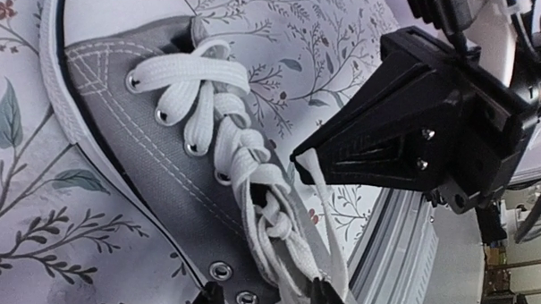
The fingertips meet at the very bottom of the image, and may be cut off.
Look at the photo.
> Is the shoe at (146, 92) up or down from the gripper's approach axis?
up
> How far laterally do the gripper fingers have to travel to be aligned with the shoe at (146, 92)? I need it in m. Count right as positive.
-0.044
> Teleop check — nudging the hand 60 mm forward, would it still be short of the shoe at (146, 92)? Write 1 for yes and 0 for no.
0
